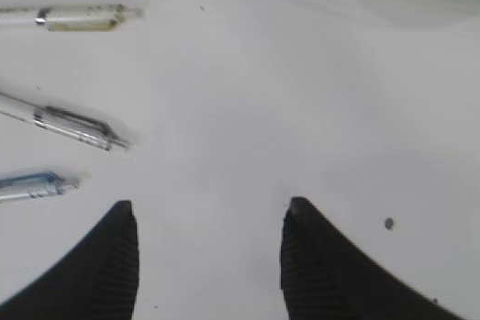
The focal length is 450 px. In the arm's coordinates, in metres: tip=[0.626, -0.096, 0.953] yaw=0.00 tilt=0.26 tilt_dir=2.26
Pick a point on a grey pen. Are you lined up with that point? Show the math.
Grey pen: at (94, 132)
Going straight down, the gripper lands at: (244, 100)
Error right in the image ≈ -0.093 m
Error up in the image ≈ -0.022 m
Image right, in the arm's axes = (cos(yaw), sin(yaw)) = (cos(0.00), sin(0.00)) = (1.000, 0.000)
Image up, in the arm's axes = (-sin(yaw), cos(yaw)) = (0.000, 1.000)
Move = error right × image right + error up × image up = -0.093 × (1.000, 0.000) + (-0.022) × (0.000, 1.000) = (-0.093, -0.022) m
Target = tip + move = (0.626, -0.096) + (-0.093, -0.022) = (0.533, -0.118) m
Length of the move = √((-0.093)² + (-0.022)²) = 0.096 m
Lined up (within 0.02 m)? 0.096 ≥ 0.02, so no
